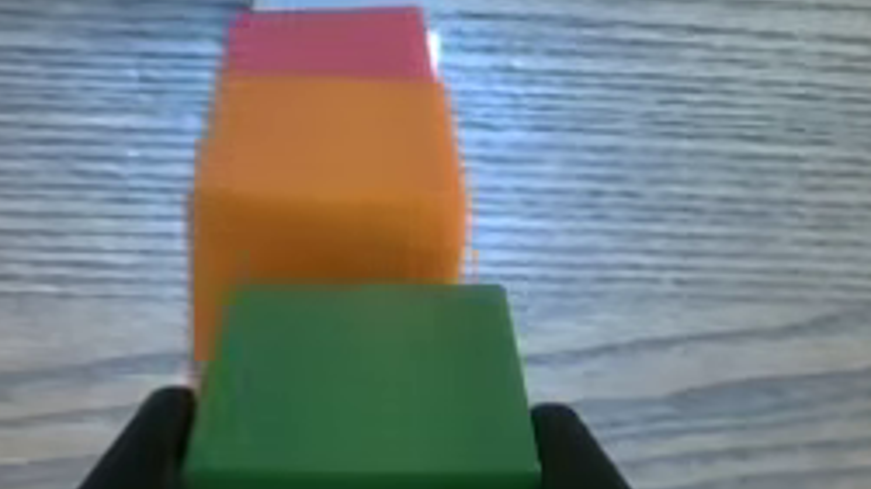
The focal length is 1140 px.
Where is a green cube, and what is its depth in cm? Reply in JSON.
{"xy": [362, 480], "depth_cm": 8.3}
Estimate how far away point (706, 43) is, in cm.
18.1
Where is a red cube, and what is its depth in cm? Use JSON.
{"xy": [324, 43], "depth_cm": 13.7}
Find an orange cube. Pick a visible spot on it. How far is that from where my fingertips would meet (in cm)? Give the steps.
Where the fingertips would meet: at (359, 458), depth ≈ 9.9 cm
Orange cube: at (331, 185), depth ≈ 10.9 cm
Forward = object depth - fingertip depth = 10.9 - 9.9 = 1.0 cm
Right of the fingertips ≈ -0.3 cm
Down from the fingertips ≈ -2.3 cm
Total distance = sqrt(forward^2 + right^2 + down^2) = sqrt(1.0^2 + (-0.3)^2 + (-2.3)^2) = 2.5 cm
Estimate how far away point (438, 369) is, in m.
0.092
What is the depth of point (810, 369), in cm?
20.8
